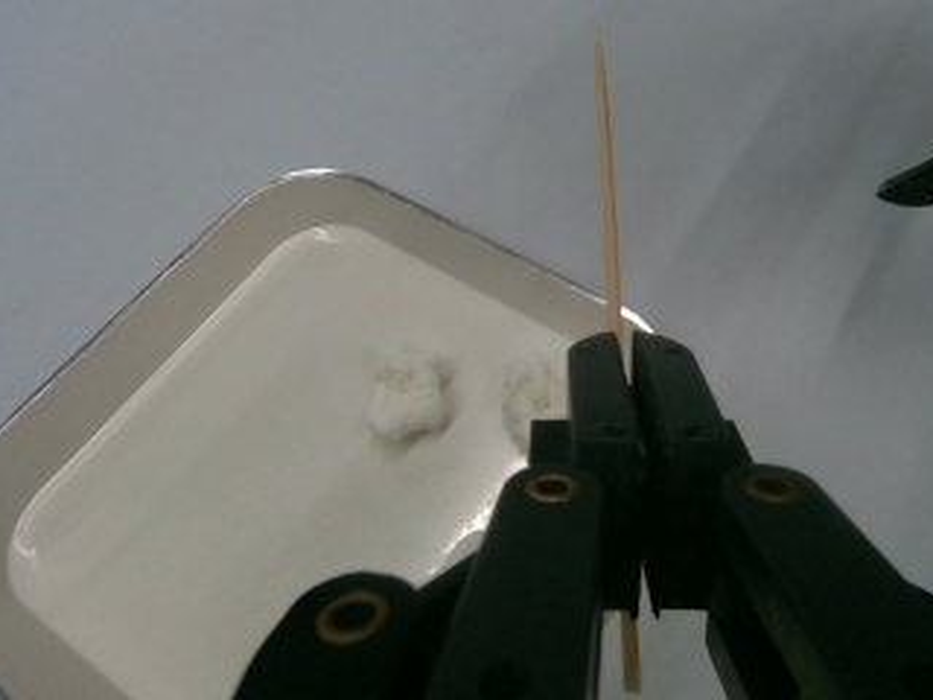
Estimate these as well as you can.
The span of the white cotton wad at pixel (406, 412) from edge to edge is 2.0 centimeters.
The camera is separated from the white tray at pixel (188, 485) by 16.8 centimeters.
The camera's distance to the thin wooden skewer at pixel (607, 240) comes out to 19.9 centimeters.
